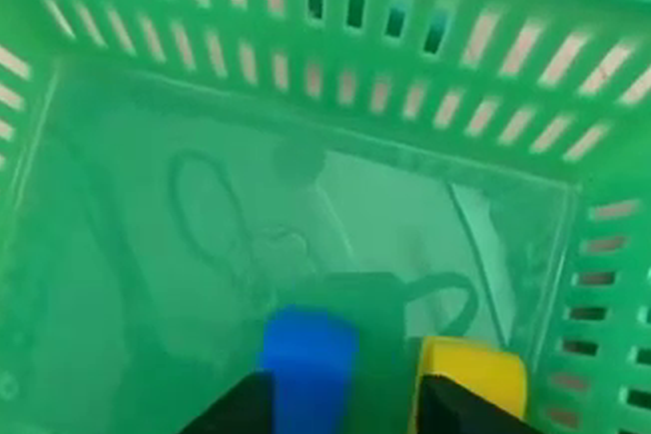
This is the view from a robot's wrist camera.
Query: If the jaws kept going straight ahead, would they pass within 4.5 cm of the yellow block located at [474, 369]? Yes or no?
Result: Yes
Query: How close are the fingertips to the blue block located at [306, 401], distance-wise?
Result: 1.2 cm
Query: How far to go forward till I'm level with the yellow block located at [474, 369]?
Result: 1.0 cm
